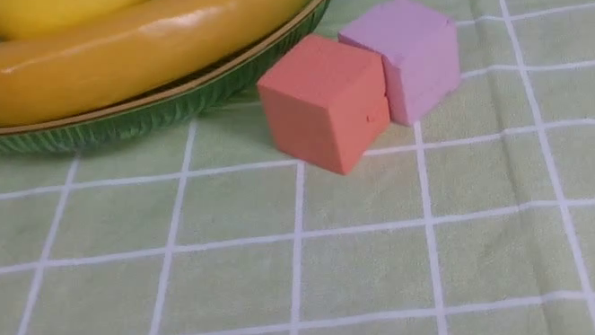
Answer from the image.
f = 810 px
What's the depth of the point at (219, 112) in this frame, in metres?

0.357 metres

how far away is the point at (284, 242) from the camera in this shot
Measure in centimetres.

29.7 centimetres

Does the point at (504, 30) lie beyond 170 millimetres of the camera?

Yes

